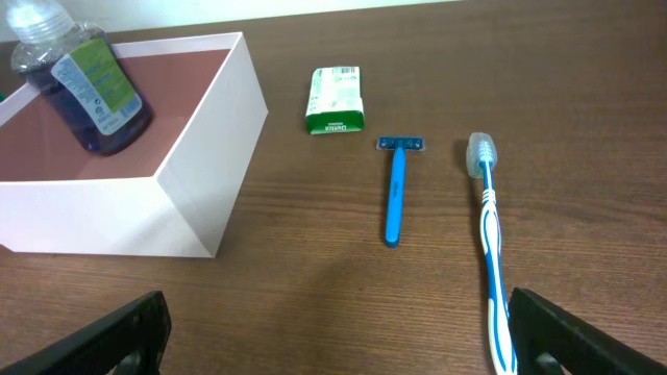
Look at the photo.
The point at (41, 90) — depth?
Estimated at 293 mm.

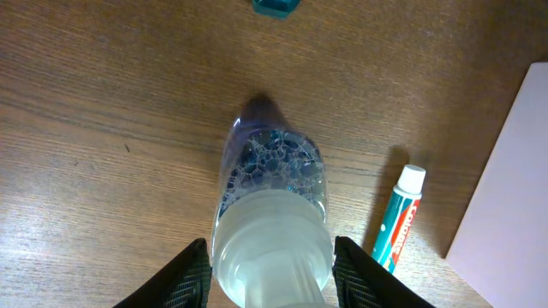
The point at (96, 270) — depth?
Estimated at 221 mm.

